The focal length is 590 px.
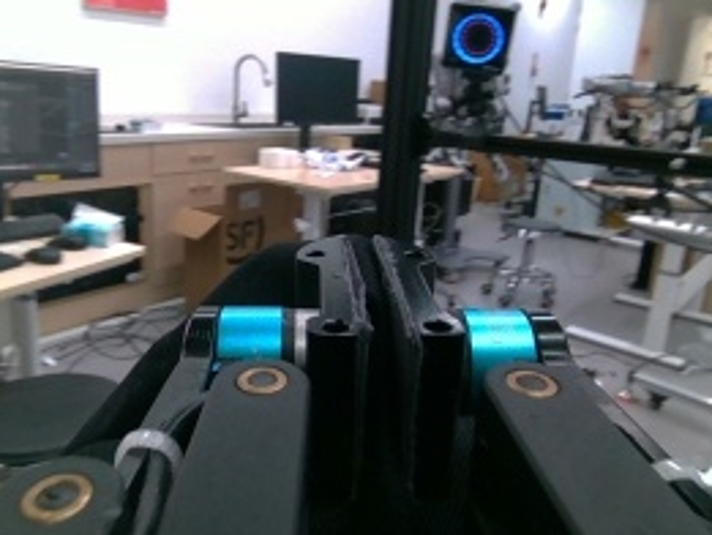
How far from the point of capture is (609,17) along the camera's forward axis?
15.934 ft

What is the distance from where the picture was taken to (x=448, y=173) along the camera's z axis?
293.4cm

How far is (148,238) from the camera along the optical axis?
2.75 m

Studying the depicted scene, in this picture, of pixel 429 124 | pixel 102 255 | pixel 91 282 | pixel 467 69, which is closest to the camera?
pixel 467 69

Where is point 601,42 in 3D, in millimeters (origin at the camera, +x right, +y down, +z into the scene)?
(1961, -1815, 4923)

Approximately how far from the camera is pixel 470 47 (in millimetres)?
1203

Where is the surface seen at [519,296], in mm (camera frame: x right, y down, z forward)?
(880, 155, 3318)

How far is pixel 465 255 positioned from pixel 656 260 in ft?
3.48

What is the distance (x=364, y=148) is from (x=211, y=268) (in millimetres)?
1521

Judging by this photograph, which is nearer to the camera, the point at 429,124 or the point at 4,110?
the point at 429,124

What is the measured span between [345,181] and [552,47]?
348.3 centimetres

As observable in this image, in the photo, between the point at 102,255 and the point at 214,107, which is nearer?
the point at 102,255

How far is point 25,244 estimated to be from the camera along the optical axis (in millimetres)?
1512

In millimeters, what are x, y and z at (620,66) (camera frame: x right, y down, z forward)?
(2099, -1606, 4903)

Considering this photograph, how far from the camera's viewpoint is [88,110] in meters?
1.68

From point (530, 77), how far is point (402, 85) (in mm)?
4026

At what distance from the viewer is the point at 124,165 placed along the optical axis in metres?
2.57

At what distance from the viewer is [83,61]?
2.72 metres

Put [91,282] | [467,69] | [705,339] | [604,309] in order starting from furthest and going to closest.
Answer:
1. [604,309]
2. [705,339]
3. [91,282]
4. [467,69]

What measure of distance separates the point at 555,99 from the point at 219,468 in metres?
5.53

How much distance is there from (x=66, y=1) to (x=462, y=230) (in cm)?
286.1

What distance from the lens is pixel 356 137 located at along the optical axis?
367.5 cm

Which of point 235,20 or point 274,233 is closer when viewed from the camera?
point 274,233
